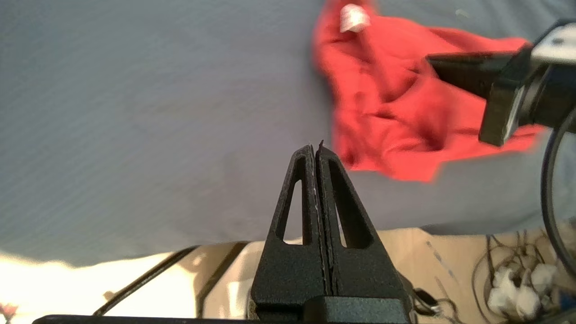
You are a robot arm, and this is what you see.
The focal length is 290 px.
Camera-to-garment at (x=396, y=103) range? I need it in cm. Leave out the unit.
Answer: 26.3
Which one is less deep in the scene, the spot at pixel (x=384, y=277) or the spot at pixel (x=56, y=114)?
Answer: spot at pixel (x=384, y=277)
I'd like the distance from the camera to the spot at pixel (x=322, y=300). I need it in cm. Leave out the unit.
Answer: 6.3
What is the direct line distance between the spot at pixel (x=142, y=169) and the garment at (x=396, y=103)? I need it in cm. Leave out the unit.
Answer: 23.1
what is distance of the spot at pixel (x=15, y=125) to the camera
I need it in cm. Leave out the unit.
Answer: 22.6
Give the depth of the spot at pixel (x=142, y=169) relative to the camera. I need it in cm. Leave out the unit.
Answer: 25.3
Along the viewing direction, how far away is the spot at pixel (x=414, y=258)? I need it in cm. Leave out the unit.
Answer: 95.3
